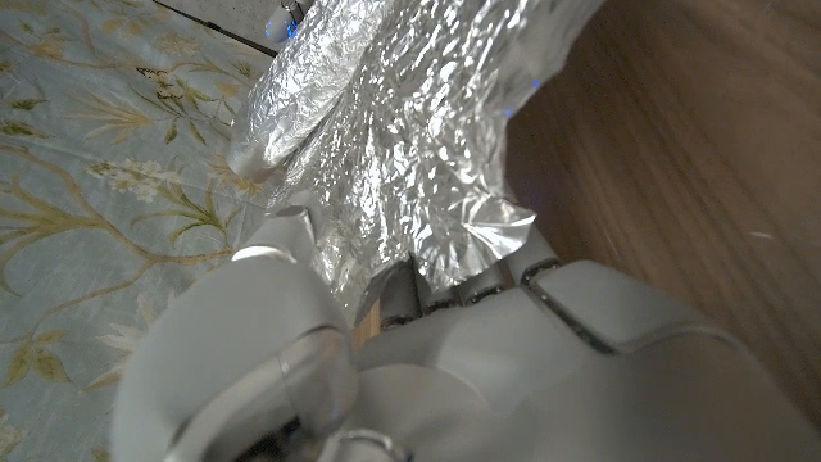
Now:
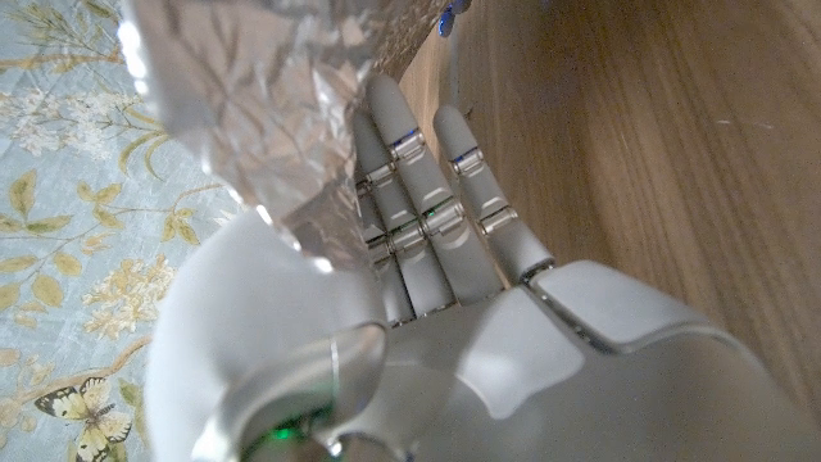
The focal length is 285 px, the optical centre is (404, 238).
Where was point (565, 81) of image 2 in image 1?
[522, 156]
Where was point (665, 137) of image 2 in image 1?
[670, 246]
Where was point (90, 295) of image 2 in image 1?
out of view
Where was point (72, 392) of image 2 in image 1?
out of view
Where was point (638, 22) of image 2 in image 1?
[602, 90]
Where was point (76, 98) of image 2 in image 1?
out of view
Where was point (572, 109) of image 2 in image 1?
[536, 192]
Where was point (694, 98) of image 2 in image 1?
[703, 194]
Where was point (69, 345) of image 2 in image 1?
out of view
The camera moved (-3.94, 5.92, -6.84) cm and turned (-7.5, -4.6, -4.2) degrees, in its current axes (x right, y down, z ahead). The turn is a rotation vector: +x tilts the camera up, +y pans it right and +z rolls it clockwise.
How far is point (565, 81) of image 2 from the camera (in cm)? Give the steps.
Match in image 1: (522, 156)
Lens distortion: small, but non-square pixels can throw off triangulation
Depth: about 27.4 cm
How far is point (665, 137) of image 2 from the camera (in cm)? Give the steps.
Match in image 1: (670, 246)
Lens distortion: small, but non-square pixels can throw off triangulation
Depth: about 19.5 cm
